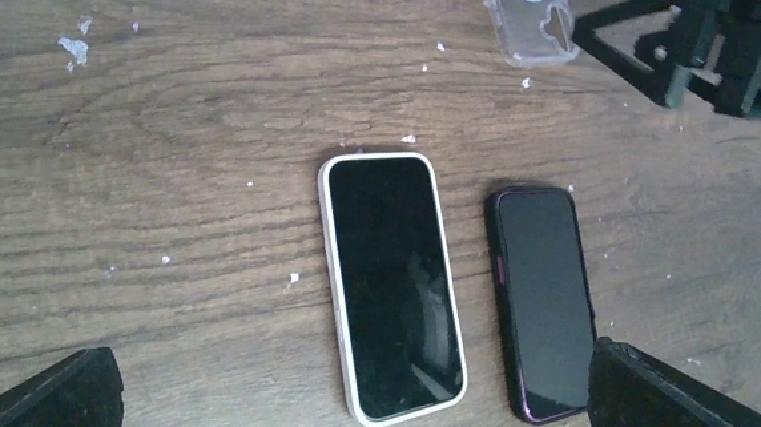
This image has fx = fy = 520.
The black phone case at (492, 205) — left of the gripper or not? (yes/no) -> No.
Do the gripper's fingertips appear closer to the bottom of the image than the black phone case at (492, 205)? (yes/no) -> Yes.
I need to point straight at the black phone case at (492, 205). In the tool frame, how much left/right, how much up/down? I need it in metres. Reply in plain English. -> It's 0.093 m to the right and 0.085 m down in the gripper's frame.
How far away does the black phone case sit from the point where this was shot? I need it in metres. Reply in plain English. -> I'd say 0.346 m.
